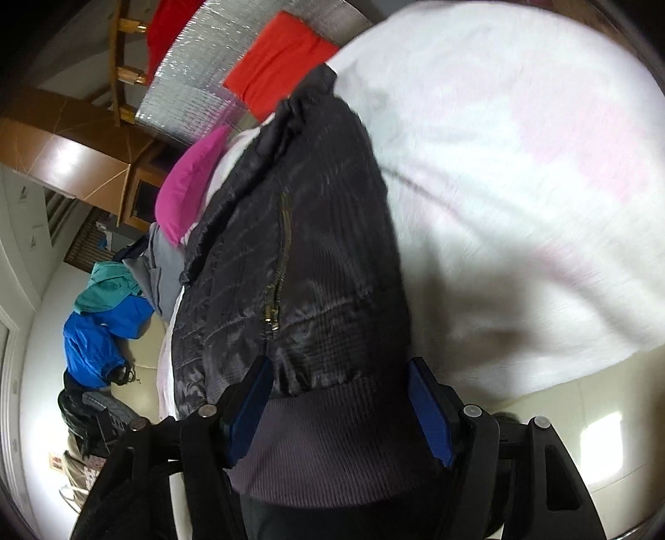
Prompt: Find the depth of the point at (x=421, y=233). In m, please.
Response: 0.130 m

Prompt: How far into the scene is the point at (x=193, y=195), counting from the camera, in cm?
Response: 65.0 cm

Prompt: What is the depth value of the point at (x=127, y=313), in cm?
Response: 72.6 cm

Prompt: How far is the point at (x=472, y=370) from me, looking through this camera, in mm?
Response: 101 mm

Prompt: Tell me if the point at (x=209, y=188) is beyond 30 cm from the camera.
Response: yep

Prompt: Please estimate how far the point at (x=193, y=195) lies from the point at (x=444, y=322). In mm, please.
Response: 790 mm

